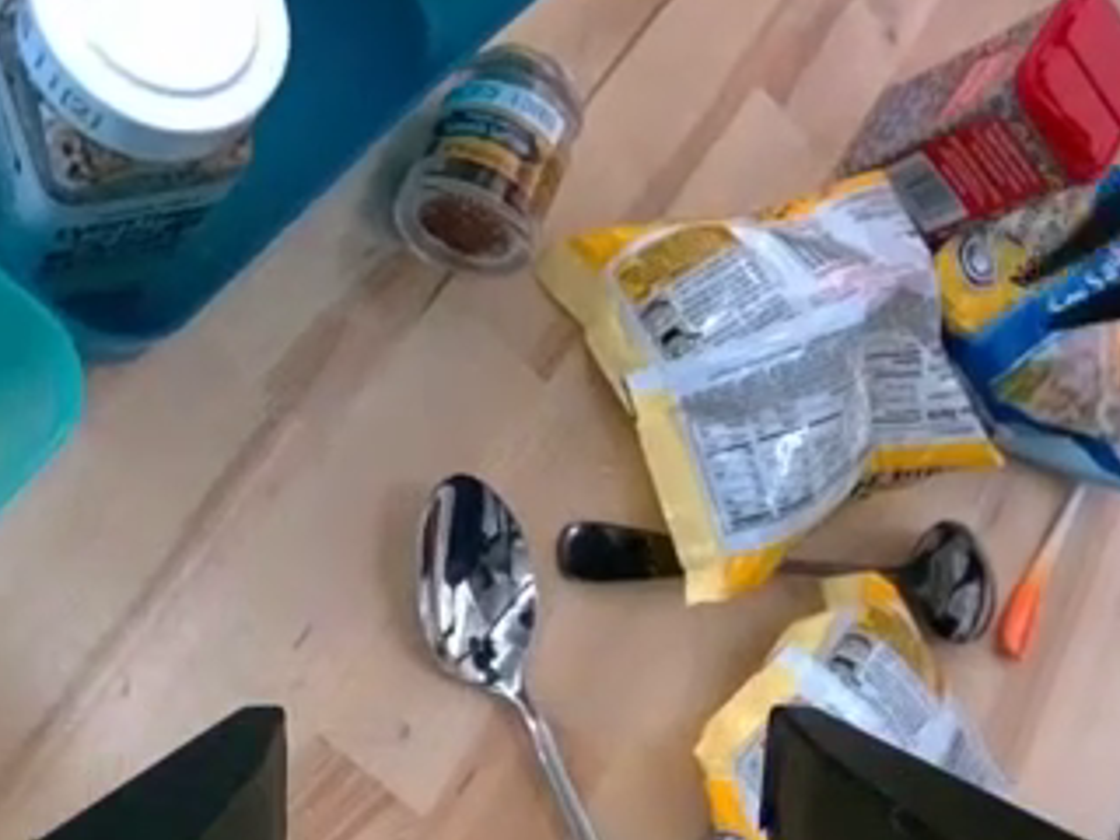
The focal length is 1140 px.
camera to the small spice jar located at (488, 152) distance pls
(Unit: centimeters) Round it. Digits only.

31

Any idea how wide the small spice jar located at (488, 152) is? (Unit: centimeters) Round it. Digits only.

4

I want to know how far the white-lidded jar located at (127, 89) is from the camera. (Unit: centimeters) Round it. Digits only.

19

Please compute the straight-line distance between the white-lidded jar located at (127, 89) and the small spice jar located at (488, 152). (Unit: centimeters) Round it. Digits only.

14

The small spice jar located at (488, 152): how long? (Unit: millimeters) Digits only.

63

